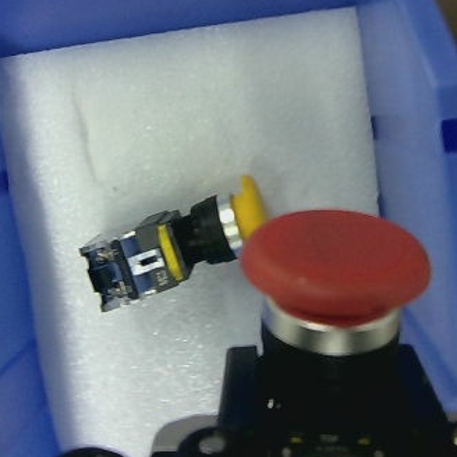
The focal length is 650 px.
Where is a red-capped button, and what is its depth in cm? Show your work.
Pixel: (335, 268)
Edge pixels: (243, 252), (427, 282)
Apparent size = √((427 - 243)² + (282 - 252)²) = 186 px
Physical size ≈ 3.9 cm
Distance from the camera = focal length × physical size / apparent size = 650 × 3.9 / 186 = 13.6 cm
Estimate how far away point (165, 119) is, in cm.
29.9
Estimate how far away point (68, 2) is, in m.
0.268
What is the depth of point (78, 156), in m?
0.300
